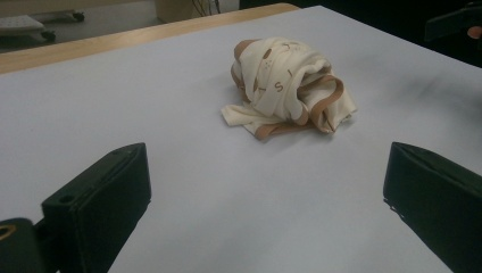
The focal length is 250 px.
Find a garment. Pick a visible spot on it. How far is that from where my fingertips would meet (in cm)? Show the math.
Where the fingertips would meet: pixel (262, 153), depth ≈ 11.4 cm
Garment: pixel (288, 85), depth ≈ 21.4 cm
Ahead = object depth - fingertip depth = 21.4 - 11.4 = 10.0 cm
Right of the fingertips ≈ 3.1 cm
Down from the fingertips ≈ -5.1 cm
Total distance = √(ahead² + right² + down²) = √(10.0² + 3.1² + (-5.1)²) = 11.6 cm
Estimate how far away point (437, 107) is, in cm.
32.1
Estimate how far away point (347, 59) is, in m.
0.399
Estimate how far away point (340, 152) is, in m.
0.242
